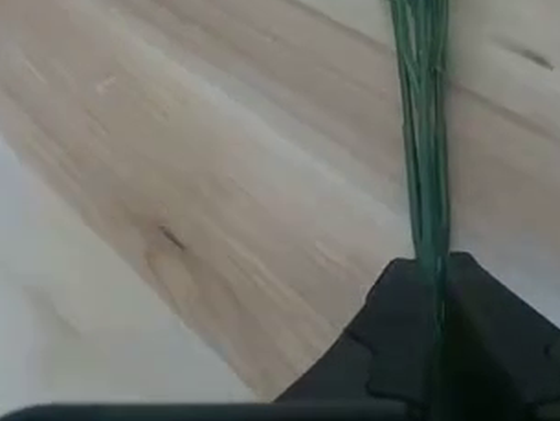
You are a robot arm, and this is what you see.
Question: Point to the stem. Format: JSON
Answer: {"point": [421, 120]}

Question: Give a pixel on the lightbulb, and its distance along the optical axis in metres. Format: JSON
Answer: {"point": null, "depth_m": null}

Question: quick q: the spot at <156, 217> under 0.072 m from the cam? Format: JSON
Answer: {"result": false}

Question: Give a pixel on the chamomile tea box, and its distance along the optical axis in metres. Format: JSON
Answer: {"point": null, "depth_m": null}

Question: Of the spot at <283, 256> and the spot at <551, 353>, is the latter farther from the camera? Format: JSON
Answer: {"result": false}

